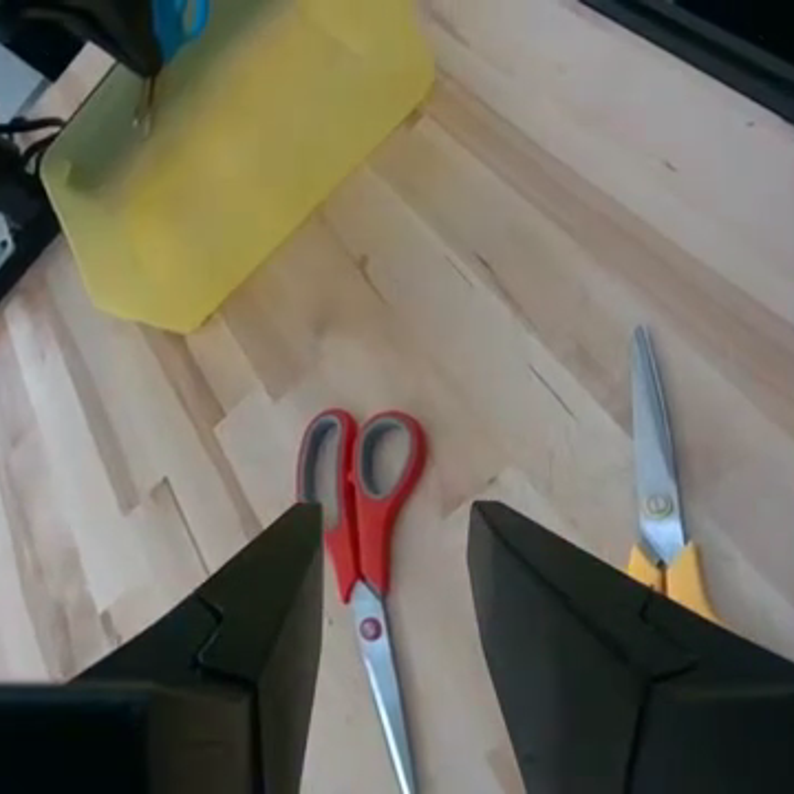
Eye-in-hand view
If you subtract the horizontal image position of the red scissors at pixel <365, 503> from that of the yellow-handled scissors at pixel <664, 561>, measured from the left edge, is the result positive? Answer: yes
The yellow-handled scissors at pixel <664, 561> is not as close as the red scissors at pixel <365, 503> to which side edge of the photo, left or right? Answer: left
